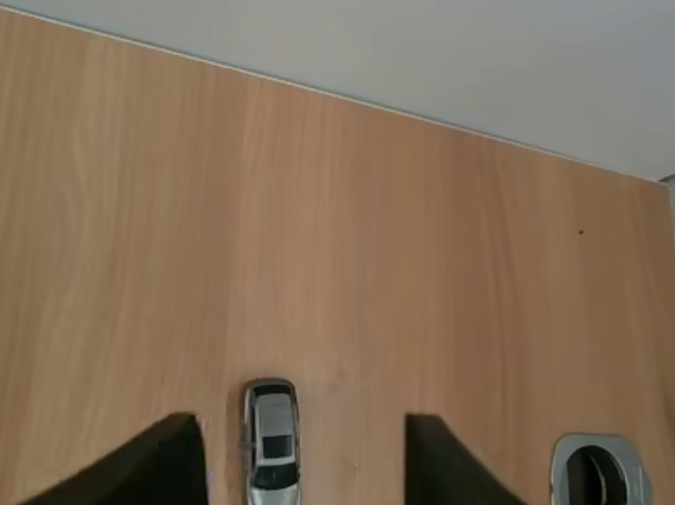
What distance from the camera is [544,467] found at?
0.377 metres

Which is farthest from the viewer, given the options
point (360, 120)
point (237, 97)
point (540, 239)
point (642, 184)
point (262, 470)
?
point (642, 184)

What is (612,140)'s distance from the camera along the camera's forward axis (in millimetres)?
429

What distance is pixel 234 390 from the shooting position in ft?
1.051

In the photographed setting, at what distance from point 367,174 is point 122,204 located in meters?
0.139

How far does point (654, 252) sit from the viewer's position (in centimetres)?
46.2

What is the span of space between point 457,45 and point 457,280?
0.448 feet

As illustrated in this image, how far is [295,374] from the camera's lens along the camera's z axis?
334mm

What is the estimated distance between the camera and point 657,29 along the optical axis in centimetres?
31.5

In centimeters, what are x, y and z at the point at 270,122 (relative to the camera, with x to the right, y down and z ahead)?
(-3.7, -7.3, 36.8)

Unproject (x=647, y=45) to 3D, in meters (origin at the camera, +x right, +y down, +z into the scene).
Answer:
(0.162, -0.108, 0.328)

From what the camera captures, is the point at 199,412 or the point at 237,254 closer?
the point at 199,412

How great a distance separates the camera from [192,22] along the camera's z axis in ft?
1.067

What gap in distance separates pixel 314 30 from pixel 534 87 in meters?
0.134

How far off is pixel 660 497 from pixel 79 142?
407 millimetres

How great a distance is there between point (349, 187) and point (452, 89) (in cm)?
8.4

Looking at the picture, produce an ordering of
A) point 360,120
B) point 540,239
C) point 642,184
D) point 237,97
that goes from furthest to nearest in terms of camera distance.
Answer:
point 642,184 > point 540,239 > point 360,120 > point 237,97

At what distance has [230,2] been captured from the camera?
310 millimetres

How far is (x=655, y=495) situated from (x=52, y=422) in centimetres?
36.0

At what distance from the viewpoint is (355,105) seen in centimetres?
39.4

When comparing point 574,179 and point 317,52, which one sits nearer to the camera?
point 317,52

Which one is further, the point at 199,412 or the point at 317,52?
the point at 317,52

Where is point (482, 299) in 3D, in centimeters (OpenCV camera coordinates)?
(8.9, 2.9, 39.2)
